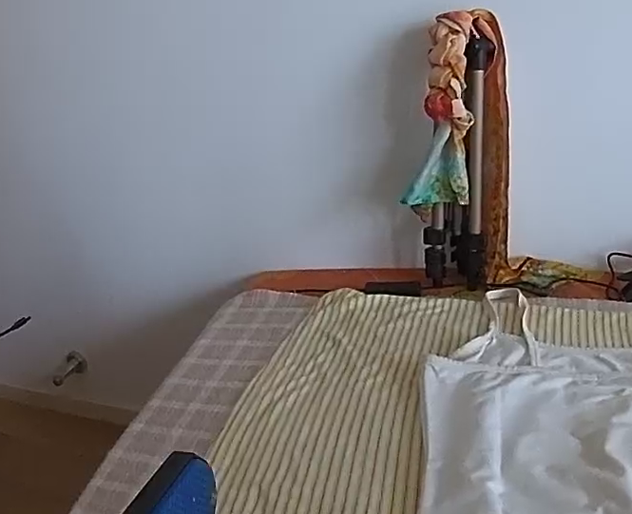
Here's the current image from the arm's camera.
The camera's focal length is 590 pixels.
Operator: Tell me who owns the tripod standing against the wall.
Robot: I can't tell from the photo who owns the tripod.
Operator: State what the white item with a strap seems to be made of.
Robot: Thin fabric
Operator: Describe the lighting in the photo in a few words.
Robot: Soft, somewhat dim indoor light
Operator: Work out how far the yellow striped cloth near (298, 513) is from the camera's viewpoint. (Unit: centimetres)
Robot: 41.0 centimeters
